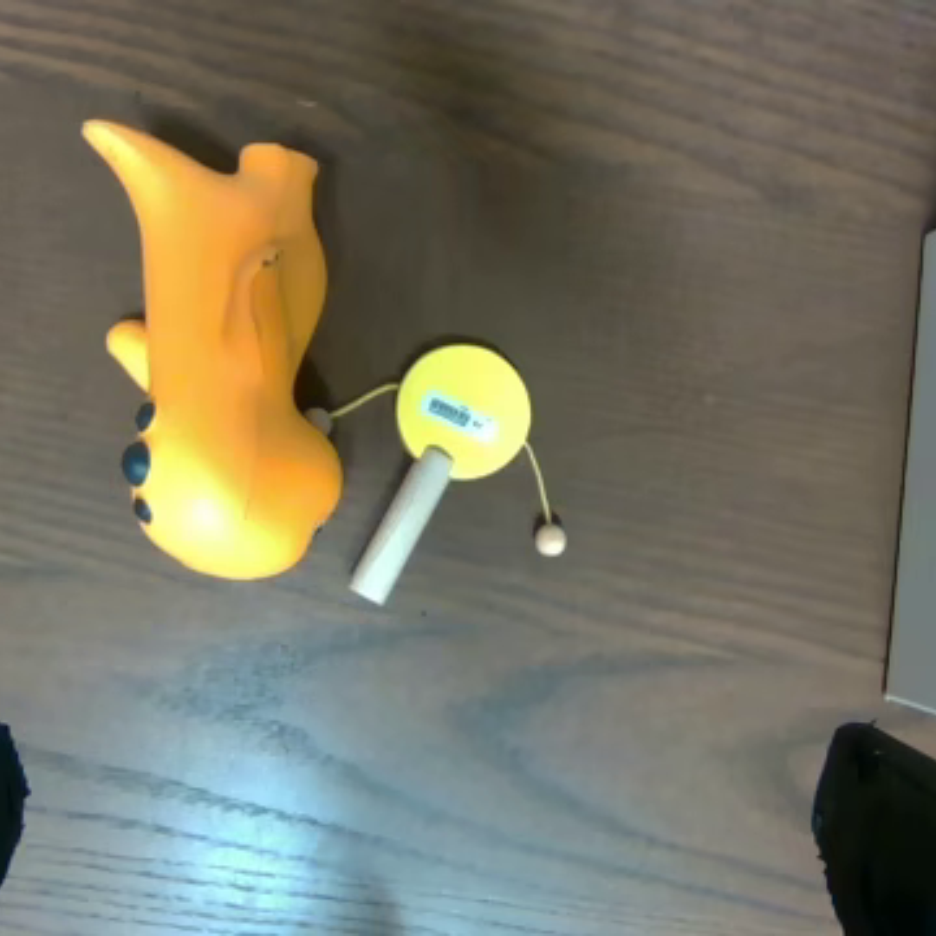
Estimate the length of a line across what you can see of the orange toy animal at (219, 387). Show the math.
True size ~ 13.0 cm
Edge pixels: (201, 165), (236, 577)
Size in the image = sqrt((236 - 201)**2 + (577 - 165)**2) = 413 px
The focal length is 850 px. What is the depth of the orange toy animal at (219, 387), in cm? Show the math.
Depth = focal length * true size / size in the image = 850 * 13.0 / 413 = 26.8 cm
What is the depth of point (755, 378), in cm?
33.1
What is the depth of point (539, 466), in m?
0.323
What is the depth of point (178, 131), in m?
0.323
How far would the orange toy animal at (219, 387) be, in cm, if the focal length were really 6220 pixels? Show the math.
Depth = focal length * true size / size in the image = 6220 * 13.0 / 413 = 195.8 cm
